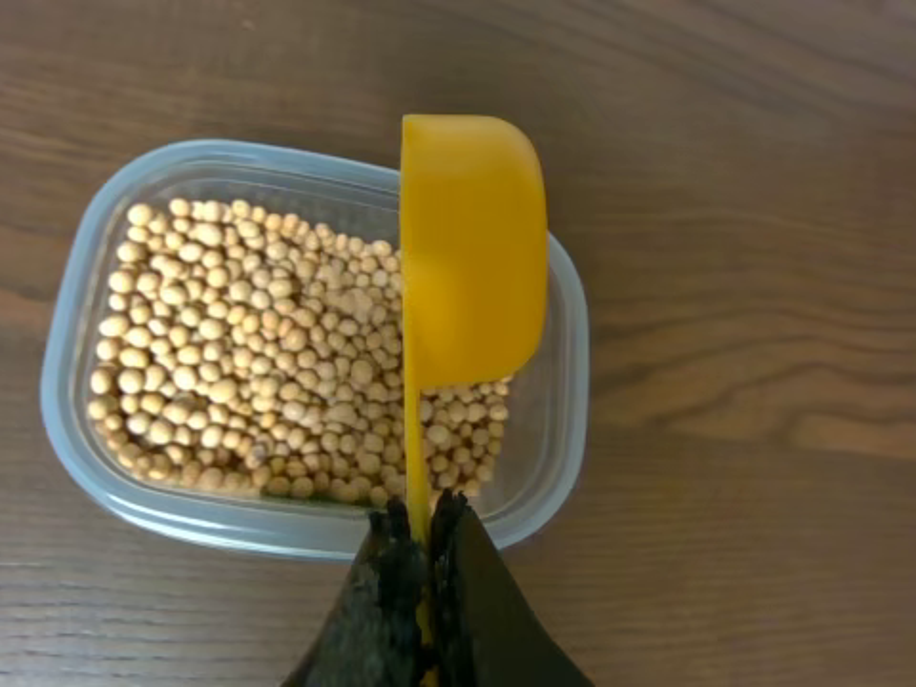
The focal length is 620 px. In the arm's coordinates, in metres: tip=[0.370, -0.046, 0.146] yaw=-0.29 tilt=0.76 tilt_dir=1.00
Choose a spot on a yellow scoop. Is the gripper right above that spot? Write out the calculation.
Yellow scoop: pixel (468, 241)
Where the gripper would land: (404, 567)
Offset right in the picture ≈ 0.011 m
Offset up in the picture ≈ 0.057 m
Picture right, in the arm's axes = (cos(yaw), sin(yaw)) = (cos(-0.29), sin(-0.29)) = (0.958, -0.286)
Picture up, in the arm's axes = (-sin(yaw), cos(yaw)) = (0.286, 0.958)
Move = offset right × picture right + offset up × picture up = 0.011 × (0.958, -0.286) + 0.057 × (0.286, 0.958) = (0.027, 0.051) m
New position = tip + move = (0.370, -0.046) + (0.027, 0.051) = (0.397, 0.005) m
Length of the move = √(0.027² + 0.051²) = 0.058 m
Lined up (within 0.02 m)? 0.058 ≥ 0.02, so no
